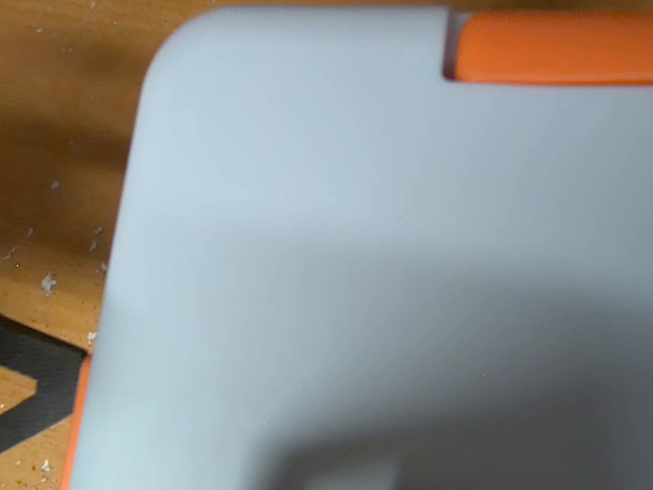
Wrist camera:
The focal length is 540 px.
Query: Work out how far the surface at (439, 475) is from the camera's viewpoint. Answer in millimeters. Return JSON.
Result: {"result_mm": 99}
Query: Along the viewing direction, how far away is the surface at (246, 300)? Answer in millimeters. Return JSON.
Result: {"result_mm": 109}
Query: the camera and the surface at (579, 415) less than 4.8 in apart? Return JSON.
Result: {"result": true}
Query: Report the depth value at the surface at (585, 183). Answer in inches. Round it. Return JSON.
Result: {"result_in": 4}
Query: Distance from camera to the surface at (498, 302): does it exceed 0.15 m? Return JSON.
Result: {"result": false}
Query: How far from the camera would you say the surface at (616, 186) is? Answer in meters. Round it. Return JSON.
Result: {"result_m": 0.10}
